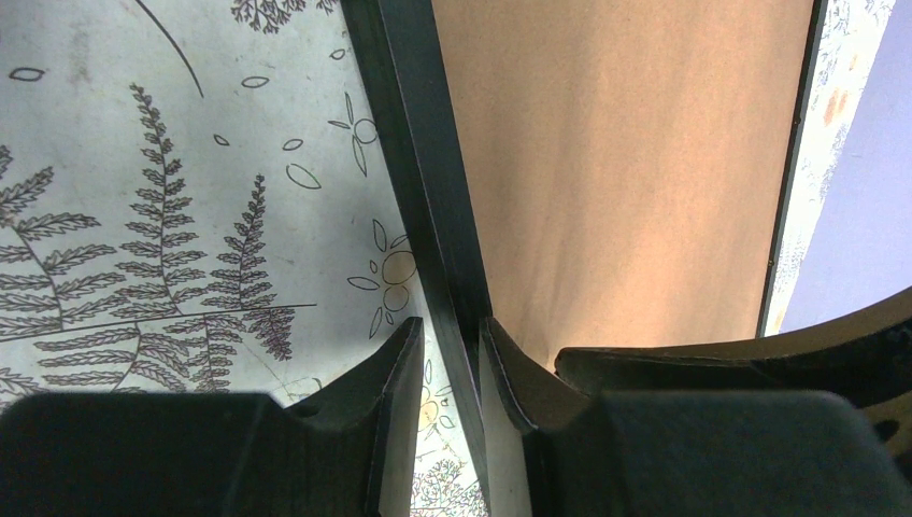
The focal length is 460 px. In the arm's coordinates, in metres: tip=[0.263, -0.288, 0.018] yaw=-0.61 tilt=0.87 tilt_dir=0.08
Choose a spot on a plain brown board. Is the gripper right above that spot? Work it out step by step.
Plain brown board: pixel (625, 97)
Spot straight below the gripper: (451, 321)
Gap right in the picture ~ 0.094 m
Gap up in the picture ~ 0.067 m
Picture right, in the arm's axes = (cos(yaw), sin(yaw)) = (cos(-0.61), sin(-0.61)) = (0.820, -0.573)
Picture up, in the arm's axes = (-sin(yaw), cos(yaw)) = (0.573, 0.820)
Move = gap right * picture right + gap up * picture up = 0.094 * (0.820, -0.573) + 0.067 * (0.573, 0.820) = (0.115, 0.001) m
Goal = tip + move = (0.263, -0.288) + (0.115, 0.001) = (0.378, -0.287) m
Distance to move = sqrt(0.115**2 + 0.001**2) = 0.115 m
Lined up (within 0.02 m)? 0.115 >= 0.02, so no
